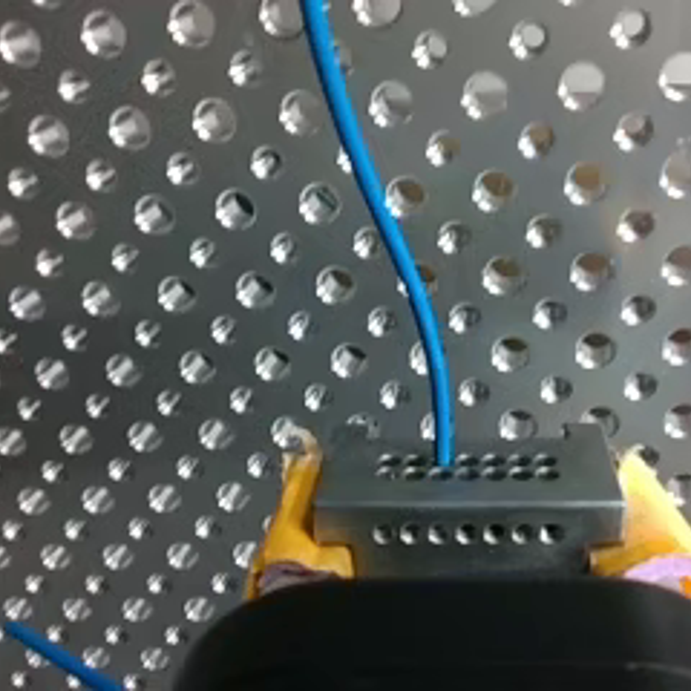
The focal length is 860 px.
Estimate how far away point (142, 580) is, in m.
0.257
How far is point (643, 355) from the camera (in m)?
0.204
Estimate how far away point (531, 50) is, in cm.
17.7
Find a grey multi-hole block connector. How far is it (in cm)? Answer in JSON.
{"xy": [511, 511], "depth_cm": 11.0}
